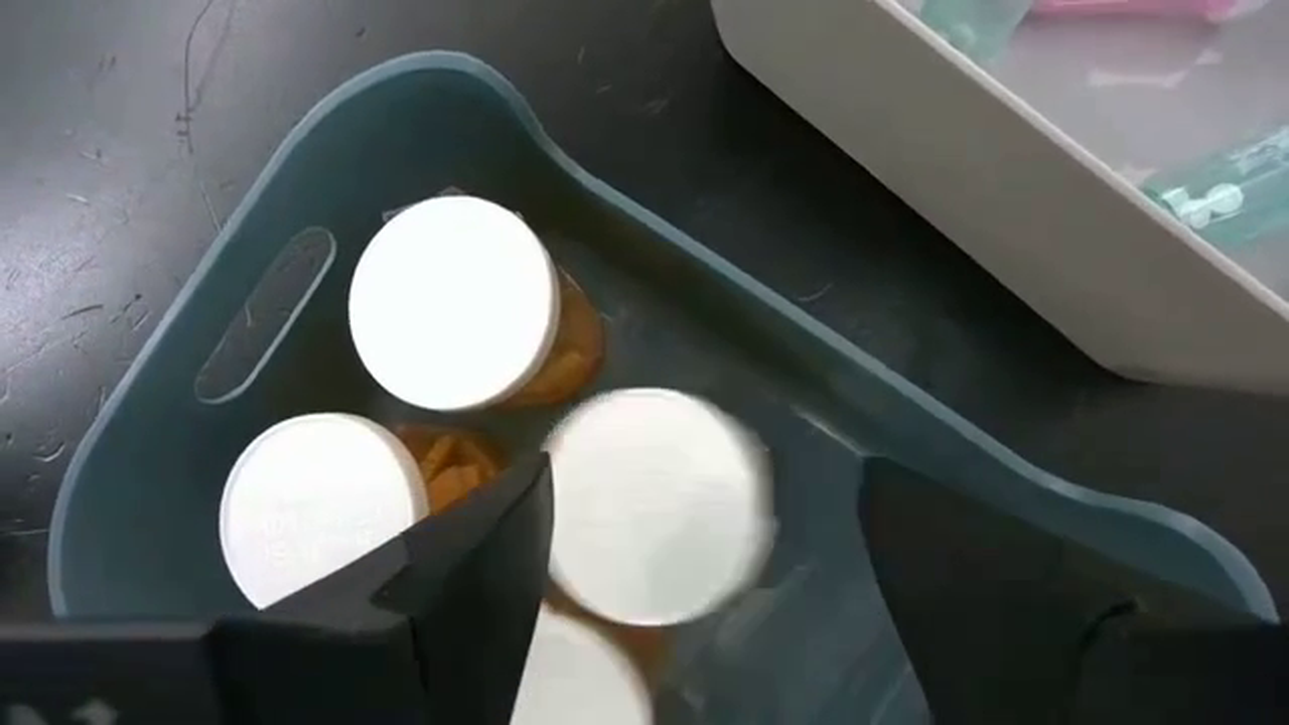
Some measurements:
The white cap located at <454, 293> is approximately 2in in width.
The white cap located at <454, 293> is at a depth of 5in.
